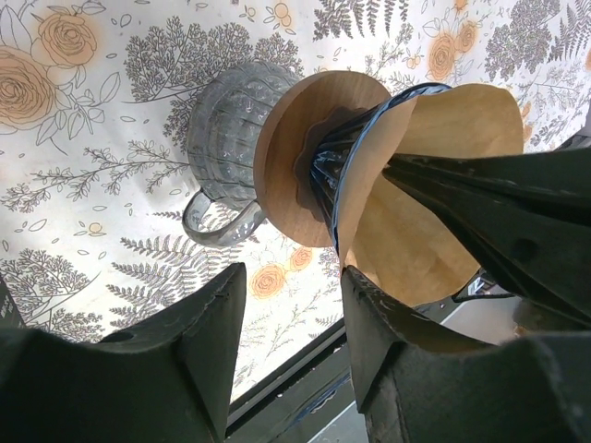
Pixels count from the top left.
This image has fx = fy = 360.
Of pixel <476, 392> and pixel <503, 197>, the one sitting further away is pixel <503, 197>.
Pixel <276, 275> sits 0.351 meters from the camera.
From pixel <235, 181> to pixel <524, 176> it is 0.158 meters.
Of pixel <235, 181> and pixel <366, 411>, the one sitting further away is pixel <235, 181>.
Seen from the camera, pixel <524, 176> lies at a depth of 0.111 meters.
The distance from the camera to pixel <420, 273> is 0.181 meters.
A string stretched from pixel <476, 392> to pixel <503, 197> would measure 0.089 meters.
